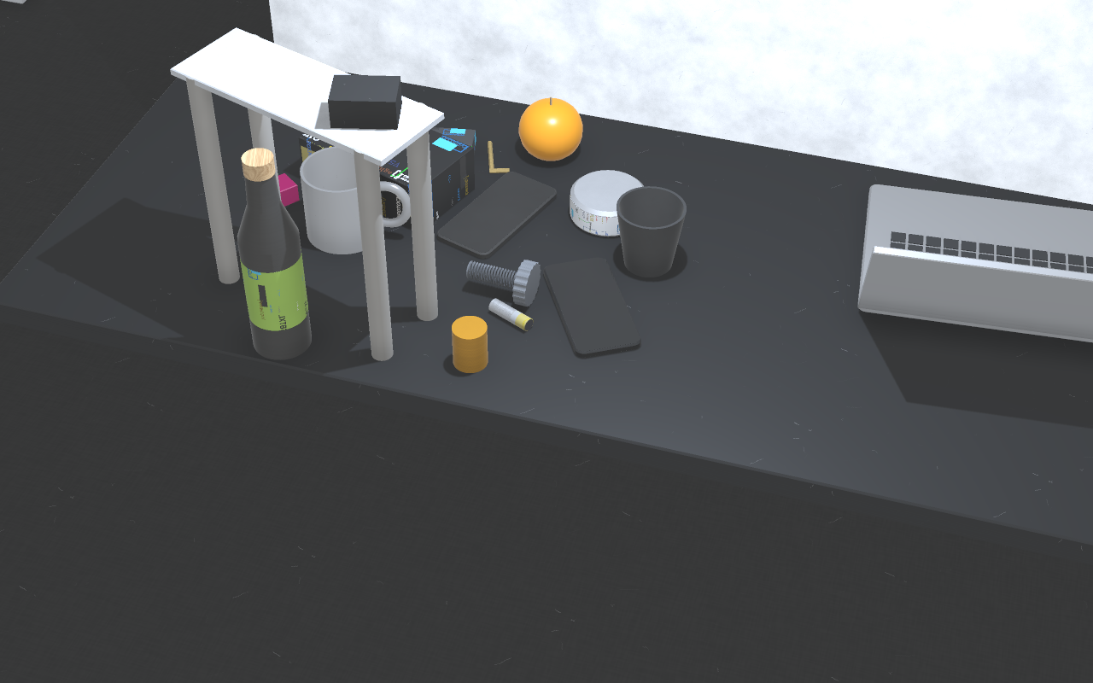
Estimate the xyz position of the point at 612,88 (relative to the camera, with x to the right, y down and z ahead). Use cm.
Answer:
(9.0, -34.3, 223.1)

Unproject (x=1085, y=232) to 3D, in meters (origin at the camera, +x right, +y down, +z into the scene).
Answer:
(0.595, -0.120, 1.818)

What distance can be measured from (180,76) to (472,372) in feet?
1.339

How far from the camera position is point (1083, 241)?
1.807m

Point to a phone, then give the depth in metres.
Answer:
(497,214), 1.843 metres

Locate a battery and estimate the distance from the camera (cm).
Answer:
(511,314), 171.0 cm

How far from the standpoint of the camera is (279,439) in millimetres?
2450

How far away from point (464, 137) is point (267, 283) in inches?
16.05

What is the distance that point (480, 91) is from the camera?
230.1 cm

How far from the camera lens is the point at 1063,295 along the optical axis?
1.568 meters

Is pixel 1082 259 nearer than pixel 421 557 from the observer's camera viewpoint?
Yes

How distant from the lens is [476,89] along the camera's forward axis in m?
2.300

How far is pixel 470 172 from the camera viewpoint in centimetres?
186.7

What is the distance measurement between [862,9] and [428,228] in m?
0.716

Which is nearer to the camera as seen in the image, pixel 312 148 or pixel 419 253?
pixel 419 253

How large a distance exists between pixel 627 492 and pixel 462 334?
796 mm

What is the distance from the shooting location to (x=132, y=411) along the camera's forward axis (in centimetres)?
249.3

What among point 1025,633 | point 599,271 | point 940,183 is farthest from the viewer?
point 1025,633

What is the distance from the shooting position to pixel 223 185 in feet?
5.526
